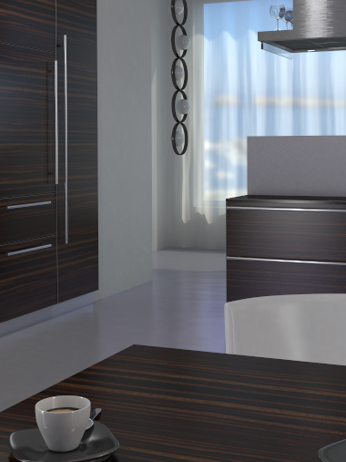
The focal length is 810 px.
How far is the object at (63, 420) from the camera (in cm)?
120.6
